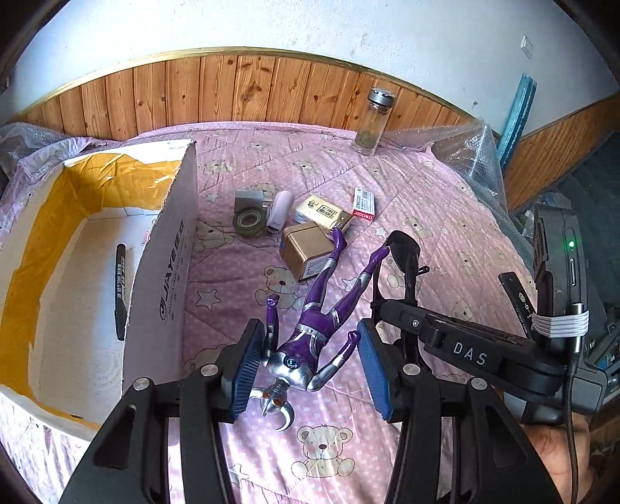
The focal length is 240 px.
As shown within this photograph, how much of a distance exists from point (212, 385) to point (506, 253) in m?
0.667

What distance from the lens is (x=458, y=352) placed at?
0.093 meters

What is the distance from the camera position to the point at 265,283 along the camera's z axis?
277 mm

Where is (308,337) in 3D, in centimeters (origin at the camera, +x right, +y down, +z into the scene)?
(-0.1, 3.6, 10.9)

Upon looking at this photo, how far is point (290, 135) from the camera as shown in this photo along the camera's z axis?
561mm

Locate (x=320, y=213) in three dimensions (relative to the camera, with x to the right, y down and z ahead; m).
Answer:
(0.015, -0.071, 0.339)

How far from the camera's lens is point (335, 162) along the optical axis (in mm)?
505

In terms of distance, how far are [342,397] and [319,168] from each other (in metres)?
0.423

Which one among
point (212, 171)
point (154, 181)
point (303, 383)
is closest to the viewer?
point (303, 383)

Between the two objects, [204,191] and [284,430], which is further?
[204,191]

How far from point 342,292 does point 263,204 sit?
0.603ft

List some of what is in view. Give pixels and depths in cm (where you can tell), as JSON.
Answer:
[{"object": "open cardboard box", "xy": [167, 247], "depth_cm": 17.1}, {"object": "gold tin", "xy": [302, 251], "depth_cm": 26.1}, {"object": "red-white box", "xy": [364, 203], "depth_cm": 40.0}, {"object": "glass jar", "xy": [374, 119]}, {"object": "pale bottle", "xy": [281, 209], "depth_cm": 31.7}, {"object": "tissue pack", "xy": [322, 211], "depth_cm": 34.3}]

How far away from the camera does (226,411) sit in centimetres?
6.1

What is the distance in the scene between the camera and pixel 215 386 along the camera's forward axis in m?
0.069

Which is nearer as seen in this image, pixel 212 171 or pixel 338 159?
pixel 212 171

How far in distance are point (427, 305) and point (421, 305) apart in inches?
0.53

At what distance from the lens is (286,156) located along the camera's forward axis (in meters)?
0.481

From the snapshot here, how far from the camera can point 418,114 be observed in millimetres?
607
